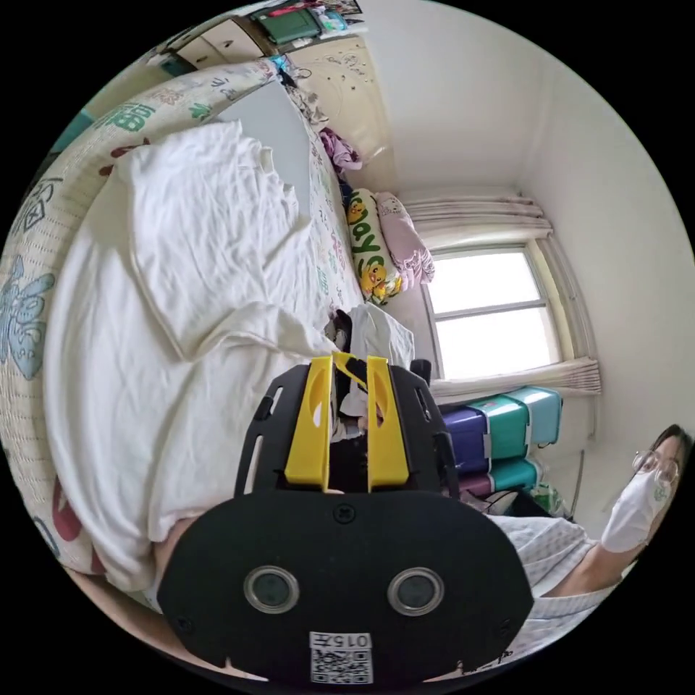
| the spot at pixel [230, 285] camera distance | 9.2 in. |
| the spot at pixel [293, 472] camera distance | 2.4 in. |
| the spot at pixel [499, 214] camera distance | 65.6 in. |
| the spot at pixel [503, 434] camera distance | 43.3 in. |
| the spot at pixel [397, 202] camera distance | 58.7 in. |
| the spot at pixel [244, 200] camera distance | 11.5 in. |
